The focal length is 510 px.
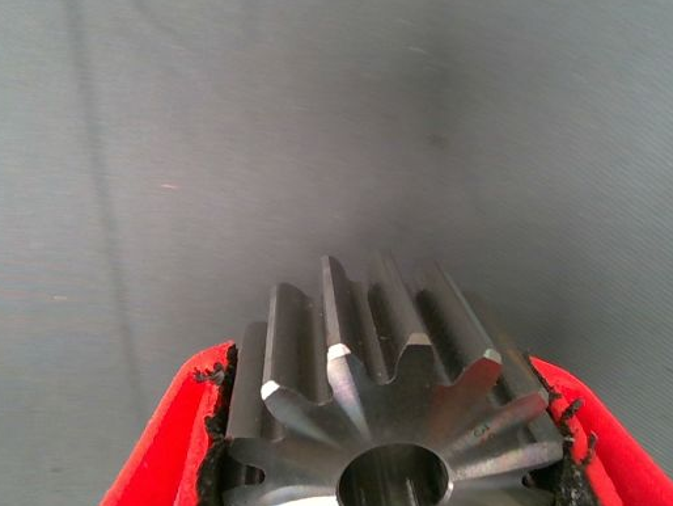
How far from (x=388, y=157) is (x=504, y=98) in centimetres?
3.1

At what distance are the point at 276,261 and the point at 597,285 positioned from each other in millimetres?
86

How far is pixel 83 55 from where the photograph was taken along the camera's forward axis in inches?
4.85

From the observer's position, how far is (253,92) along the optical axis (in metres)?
0.12

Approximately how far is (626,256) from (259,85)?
4.12 inches

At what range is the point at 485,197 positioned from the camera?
13.2 cm

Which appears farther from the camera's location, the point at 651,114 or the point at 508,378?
the point at 651,114

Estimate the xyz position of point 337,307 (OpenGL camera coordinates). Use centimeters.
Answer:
(0.0, -0.8, -7.5)

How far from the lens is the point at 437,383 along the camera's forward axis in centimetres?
6.9

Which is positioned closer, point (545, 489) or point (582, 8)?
point (545, 489)

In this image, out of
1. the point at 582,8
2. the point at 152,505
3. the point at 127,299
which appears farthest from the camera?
the point at 127,299

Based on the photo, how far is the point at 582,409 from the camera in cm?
7.7

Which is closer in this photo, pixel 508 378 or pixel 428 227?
pixel 508 378

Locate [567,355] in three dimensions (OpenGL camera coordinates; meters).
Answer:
(0.065, -0.029, -0.145)

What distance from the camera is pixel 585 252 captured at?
135mm

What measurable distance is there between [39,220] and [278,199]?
66 mm

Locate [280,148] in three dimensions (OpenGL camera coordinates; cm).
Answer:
(-1.4, 2.6, -12.9)

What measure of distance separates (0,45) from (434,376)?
13.0cm

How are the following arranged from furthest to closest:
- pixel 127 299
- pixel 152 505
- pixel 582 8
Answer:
pixel 127 299 > pixel 582 8 > pixel 152 505

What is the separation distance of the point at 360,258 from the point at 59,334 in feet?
0.30

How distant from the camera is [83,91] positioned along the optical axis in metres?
0.13

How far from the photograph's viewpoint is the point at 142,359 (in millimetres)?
148

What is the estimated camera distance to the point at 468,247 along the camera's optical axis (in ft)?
0.45
